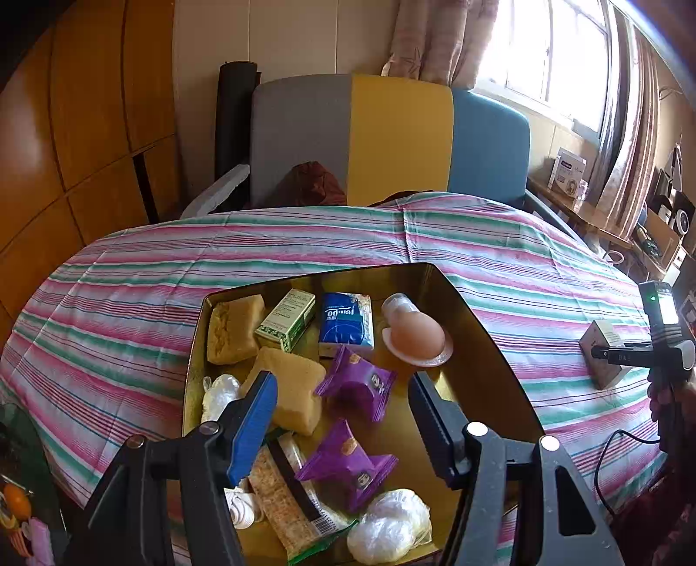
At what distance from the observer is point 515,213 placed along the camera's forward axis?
0.47 meters

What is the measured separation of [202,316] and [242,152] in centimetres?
93.9

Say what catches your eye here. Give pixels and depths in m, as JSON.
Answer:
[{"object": "gold tray", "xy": [491, 348], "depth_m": 0.223}, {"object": "green-and-white box", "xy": [285, 320], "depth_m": 0.258}, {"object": "peach silicone bottle", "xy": [415, 338], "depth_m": 0.247}, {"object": "blue tissue pack", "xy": [346, 325], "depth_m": 0.261}]

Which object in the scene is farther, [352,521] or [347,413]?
[347,413]

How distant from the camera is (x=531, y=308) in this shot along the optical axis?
347 millimetres

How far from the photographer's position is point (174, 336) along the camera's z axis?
0.952ft

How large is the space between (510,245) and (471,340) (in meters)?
0.33

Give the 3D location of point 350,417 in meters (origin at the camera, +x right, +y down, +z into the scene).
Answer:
(0.008, 0.103, 0.227)

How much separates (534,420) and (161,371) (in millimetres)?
379

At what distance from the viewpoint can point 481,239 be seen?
463 mm

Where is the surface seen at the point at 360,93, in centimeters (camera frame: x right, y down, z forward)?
(6.7, -74.4, 73.3)

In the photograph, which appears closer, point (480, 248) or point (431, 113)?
point (480, 248)

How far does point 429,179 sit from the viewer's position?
87.9 centimetres

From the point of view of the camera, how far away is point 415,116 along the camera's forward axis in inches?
29.78

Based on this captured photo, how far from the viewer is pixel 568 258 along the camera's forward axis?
0.47 m

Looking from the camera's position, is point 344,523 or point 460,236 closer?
point 344,523

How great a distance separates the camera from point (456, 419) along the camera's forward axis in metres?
0.08

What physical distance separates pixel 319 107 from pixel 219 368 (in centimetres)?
92.1
